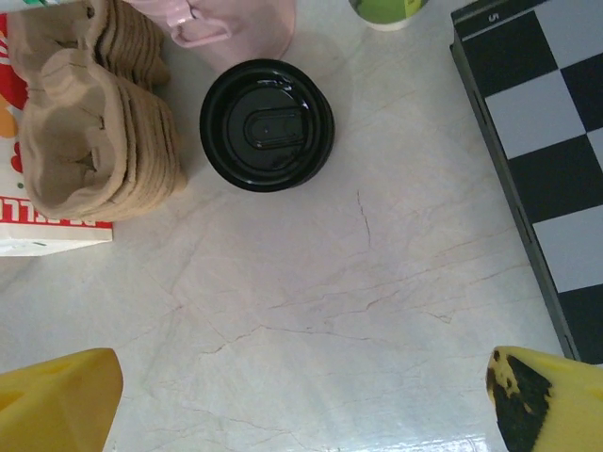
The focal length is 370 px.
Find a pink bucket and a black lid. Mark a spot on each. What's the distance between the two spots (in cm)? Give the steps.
Pink bucket: at (229, 32), depth ≈ 25.3 cm
Black lid: at (267, 122), depth ≈ 27.6 cm
Difference across the image ≈ 6.1 cm
Depth difference = 27.6 - 25.3 = 2.3 cm
Distance = √(difference across the image² + depth difference²) = √(6.1² + 2.3²) = 6.5 cm
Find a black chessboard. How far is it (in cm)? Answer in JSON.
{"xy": [529, 56], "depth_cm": 21.3}
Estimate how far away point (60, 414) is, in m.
0.072
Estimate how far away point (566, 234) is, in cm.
20.1
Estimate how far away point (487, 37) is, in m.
0.222
